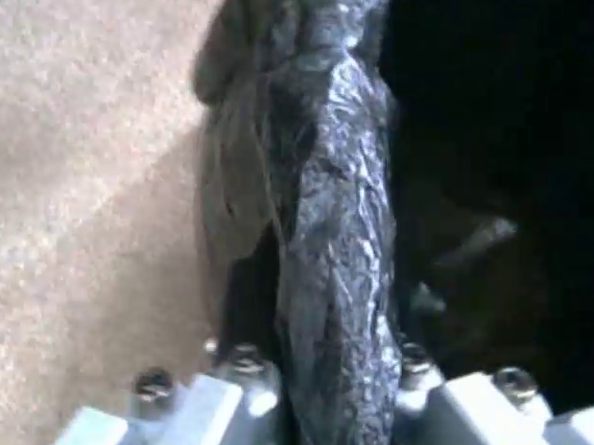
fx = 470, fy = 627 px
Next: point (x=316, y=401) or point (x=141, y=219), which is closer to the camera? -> point (x=316, y=401)
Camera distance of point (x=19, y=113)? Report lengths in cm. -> 30.7 centimeters
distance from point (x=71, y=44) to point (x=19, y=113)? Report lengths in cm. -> 5.3 centimeters
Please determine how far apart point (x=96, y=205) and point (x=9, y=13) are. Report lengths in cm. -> 12.8 centimeters
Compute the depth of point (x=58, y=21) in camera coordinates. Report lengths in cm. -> 33.0 centimeters
